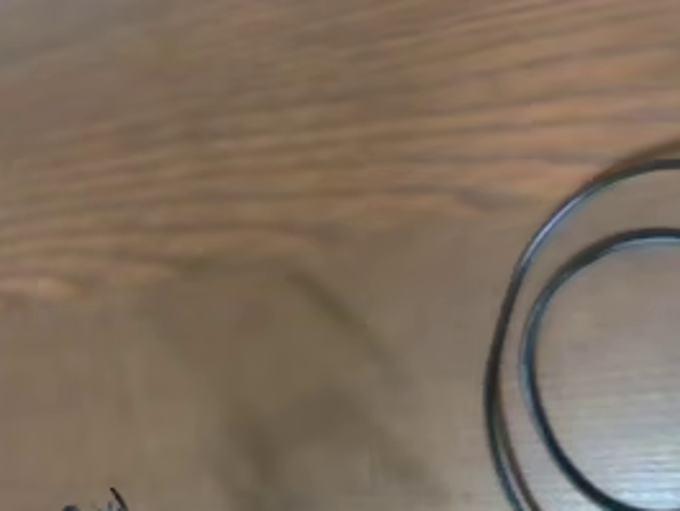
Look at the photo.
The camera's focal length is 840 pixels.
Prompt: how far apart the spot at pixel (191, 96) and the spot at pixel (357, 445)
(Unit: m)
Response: 0.206 m

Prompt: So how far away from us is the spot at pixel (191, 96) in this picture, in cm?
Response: 47.4 cm

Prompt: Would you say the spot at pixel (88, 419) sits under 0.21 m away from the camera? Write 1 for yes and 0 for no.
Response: 0

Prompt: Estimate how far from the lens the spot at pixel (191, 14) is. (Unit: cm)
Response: 47.6 cm

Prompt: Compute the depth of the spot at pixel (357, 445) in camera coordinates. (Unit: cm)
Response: 41.0 cm

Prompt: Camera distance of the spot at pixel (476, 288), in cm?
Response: 37.9 cm

